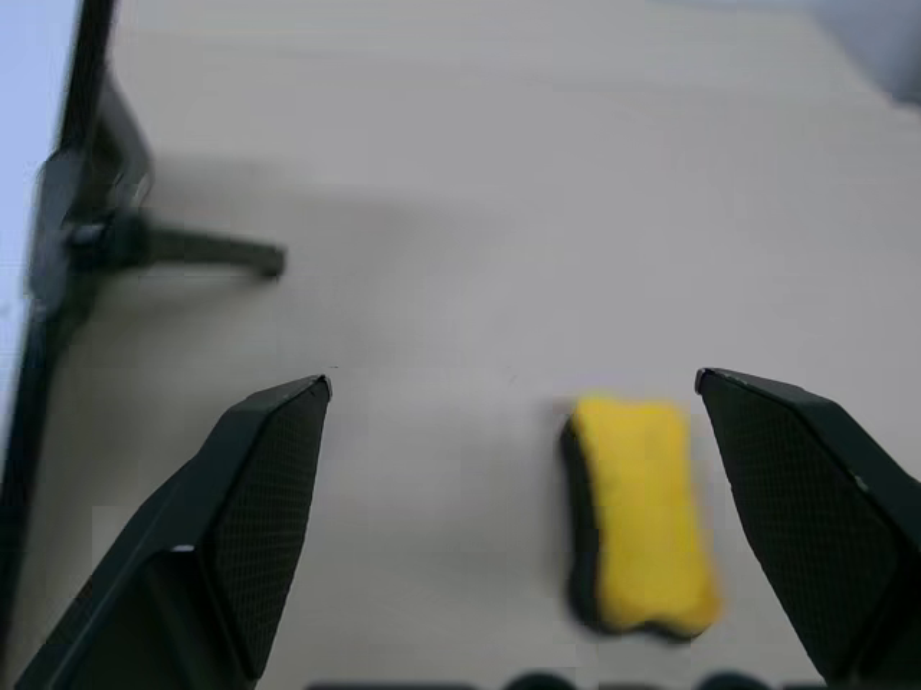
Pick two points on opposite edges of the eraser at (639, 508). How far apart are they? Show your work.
Actual span ≈ 7.0 cm
Edges: (634, 401), (645, 632)
Span in pixels = √((645 - 634)² + (632 - 401)²) = 231 px
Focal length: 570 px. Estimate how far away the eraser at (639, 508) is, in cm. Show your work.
Depth = focal length · actual span / span in pixels = 570 · 7.0 / 231 = 17.3 cm
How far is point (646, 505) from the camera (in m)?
0.168
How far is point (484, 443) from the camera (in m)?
0.193
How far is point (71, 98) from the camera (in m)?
0.128
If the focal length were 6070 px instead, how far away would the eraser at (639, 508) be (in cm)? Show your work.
Depth = focal length · actual span / span in pixels = 6070 · 7.0 / 231 = 183.9 cm
